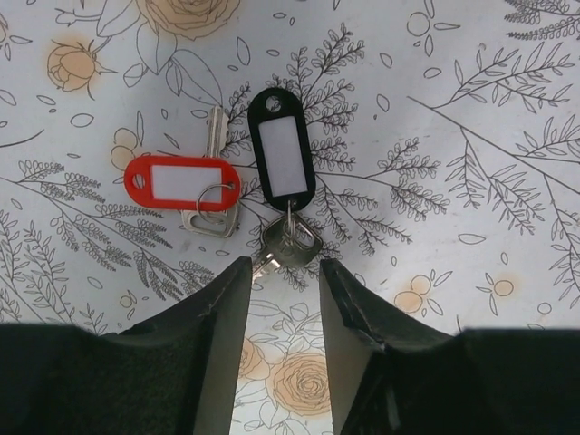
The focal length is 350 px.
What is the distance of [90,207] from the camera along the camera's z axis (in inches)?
5.96

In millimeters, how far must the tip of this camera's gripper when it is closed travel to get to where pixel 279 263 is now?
7

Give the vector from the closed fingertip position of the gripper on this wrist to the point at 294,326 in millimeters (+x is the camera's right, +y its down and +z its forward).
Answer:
(5, 30, 16)

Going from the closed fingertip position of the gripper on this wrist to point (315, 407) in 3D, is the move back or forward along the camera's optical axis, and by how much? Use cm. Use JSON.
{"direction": "forward", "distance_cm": 2.9}

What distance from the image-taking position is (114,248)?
15.7cm

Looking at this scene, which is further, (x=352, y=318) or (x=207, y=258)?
(x=207, y=258)

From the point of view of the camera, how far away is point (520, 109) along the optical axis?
0.13 meters

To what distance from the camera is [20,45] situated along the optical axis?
13.3 centimetres

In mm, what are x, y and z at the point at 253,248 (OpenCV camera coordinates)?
(-17, 12, 154)

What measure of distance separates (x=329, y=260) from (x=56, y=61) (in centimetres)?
13.2

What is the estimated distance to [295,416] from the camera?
0.593ft

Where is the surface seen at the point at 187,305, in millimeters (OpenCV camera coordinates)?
(-27, 22, 91)

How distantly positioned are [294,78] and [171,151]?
57 mm

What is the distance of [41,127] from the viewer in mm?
142

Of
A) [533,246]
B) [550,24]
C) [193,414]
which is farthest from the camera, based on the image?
[533,246]

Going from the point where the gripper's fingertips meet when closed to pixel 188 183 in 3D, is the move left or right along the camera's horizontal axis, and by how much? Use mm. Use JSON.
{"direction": "left", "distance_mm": 38}

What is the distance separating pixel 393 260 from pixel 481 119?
0.07m

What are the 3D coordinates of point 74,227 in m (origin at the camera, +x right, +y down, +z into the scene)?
(-0.096, 0.002, 0.154)

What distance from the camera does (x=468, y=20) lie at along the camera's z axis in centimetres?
12.6

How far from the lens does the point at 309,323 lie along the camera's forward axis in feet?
0.54

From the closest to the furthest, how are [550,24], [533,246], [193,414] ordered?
[193,414], [550,24], [533,246]

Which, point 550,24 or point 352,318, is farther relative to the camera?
point 550,24

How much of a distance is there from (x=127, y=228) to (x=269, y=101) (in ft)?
0.27

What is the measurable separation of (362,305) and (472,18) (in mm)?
111

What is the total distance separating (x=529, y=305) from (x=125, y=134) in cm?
19.0

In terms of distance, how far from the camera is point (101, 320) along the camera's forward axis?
16.8cm
